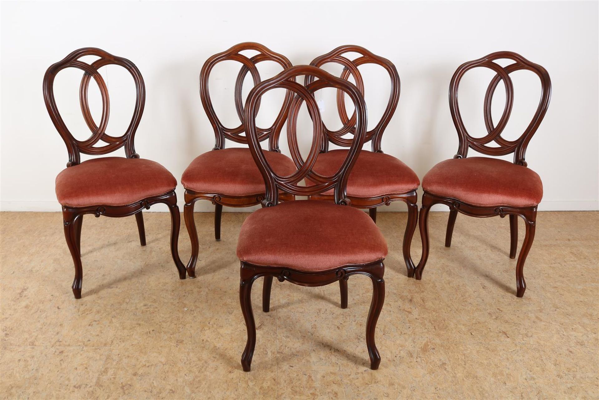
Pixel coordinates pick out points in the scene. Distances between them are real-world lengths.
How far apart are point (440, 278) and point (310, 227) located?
1111mm

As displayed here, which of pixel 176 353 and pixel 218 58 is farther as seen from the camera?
pixel 218 58

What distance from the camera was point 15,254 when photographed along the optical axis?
2.61 meters

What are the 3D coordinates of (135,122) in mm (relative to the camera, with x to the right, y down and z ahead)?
(-924, -434, 2463)

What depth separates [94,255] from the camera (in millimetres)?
2625

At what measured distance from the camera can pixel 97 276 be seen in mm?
2420

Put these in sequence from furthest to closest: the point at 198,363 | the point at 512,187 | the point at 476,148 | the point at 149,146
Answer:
the point at 149,146 → the point at 476,148 → the point at 512,187 → the point at 198,363

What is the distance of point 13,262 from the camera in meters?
2.53

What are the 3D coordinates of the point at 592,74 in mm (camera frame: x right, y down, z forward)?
(2042, -871, 3055)

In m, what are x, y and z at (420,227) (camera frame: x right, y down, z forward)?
(0.66, 0.15, 2.40)

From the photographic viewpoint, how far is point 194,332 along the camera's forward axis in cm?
198

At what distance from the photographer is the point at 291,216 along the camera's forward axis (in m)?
1.76

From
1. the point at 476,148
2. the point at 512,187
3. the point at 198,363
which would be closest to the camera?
the point at 198,363

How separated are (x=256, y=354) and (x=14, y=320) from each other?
116 centimetres

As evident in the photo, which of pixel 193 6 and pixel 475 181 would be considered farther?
pixel 193 6

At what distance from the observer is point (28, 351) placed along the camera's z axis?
6.06ft

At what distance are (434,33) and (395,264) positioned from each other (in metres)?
1.55

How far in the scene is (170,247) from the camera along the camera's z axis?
8.38ft

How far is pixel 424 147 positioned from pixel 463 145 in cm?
58

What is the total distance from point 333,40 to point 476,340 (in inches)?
78.5

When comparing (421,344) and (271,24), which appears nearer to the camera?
(421,344)

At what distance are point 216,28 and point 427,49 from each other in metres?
1.40

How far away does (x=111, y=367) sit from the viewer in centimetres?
178
